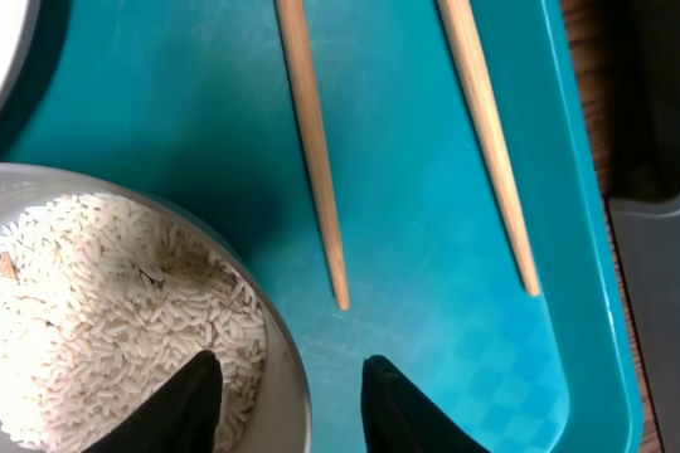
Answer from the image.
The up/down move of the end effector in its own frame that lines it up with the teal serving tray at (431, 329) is 2.2 cm down.
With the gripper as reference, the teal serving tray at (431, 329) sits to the right.
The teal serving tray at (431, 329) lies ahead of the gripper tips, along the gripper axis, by 4.2 cm.
